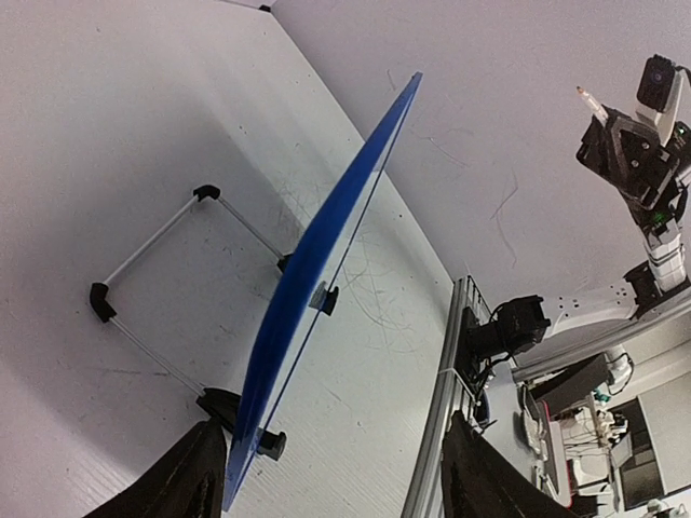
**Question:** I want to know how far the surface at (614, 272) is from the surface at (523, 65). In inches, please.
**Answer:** 18.9

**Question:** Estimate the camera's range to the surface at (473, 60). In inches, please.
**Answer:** 23.7

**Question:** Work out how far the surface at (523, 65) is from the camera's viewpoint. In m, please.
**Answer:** 0.571

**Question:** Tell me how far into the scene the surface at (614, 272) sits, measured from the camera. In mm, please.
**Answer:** 646

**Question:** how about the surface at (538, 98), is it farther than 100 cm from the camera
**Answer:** no

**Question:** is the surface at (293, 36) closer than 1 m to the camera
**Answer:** yes

